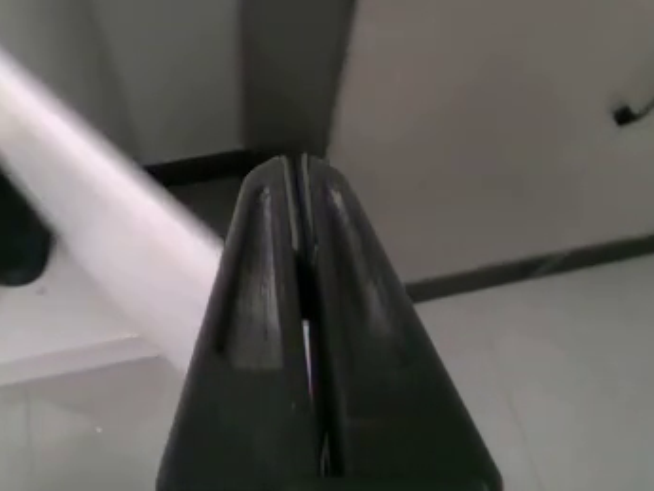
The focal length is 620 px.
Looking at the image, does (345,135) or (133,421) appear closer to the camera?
(345,135)

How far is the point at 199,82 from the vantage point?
2.918ft

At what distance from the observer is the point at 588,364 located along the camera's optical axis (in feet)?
3.814

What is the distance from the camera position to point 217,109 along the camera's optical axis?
964 mm

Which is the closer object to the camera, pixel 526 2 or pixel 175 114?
pixel 526 2

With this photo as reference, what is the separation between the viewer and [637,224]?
997mm

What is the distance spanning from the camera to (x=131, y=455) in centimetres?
99.7

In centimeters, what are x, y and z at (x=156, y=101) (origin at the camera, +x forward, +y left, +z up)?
(90.5, 25.7, 21.7)

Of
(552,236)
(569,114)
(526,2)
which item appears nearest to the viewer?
(526,2)

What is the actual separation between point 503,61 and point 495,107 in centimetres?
6.3

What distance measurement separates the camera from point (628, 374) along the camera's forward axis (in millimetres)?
1170

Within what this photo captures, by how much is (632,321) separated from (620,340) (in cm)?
4.3

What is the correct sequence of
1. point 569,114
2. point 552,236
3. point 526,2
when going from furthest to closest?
point 552,236 > point 569,114 > point 526,2

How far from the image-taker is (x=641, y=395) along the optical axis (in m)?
1.164

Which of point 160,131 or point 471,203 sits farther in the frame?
point 160,131

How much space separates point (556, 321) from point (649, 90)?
2.189 ft

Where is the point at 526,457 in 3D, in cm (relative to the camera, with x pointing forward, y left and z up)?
(110.3, -32.4, -35.0)

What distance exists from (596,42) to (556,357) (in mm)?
790

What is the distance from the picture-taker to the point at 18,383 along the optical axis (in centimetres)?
99.7

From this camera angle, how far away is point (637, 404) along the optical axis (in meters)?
1.159

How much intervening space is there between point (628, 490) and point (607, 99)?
0.800 metres

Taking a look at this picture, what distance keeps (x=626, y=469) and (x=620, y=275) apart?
330mm

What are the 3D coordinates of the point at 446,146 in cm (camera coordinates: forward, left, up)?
(56.1, -10.2, 8.8)
